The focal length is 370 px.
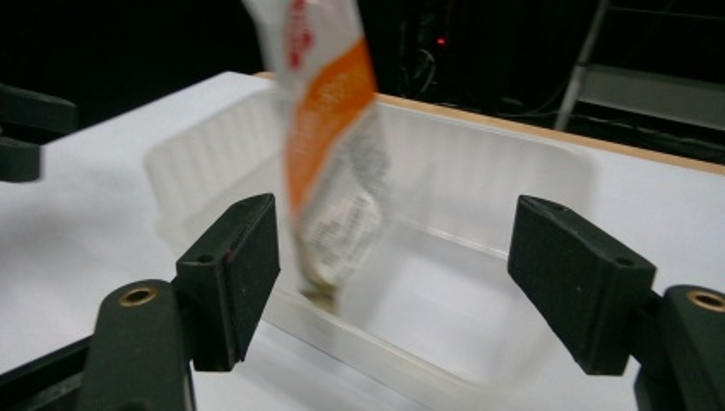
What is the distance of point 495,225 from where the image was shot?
0.258 metres

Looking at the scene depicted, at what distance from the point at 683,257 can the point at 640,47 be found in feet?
5.116

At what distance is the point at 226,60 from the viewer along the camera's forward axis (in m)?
1.228

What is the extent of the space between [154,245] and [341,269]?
0.601 ft

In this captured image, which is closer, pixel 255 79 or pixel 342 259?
pixel 342 259

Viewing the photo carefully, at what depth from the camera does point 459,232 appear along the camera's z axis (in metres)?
0.276

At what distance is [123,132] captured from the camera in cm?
43.8

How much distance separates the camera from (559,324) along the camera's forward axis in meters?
0.080

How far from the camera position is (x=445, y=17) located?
1791 mm

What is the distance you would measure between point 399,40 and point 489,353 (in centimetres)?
147.3

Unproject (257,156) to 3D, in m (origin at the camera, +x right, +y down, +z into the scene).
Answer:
(-0.082, -0.038, 0.292)

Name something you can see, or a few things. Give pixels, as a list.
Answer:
- orange-and-white packet (330, 146)

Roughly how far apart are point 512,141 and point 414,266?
0.346 ft

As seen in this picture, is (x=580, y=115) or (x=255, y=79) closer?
(x=255, y=79)

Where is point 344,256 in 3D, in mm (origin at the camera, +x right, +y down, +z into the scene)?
(-9, 25, 185)

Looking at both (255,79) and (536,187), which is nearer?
(536,187)

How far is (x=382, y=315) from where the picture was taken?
232 mm

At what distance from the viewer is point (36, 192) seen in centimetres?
34.6
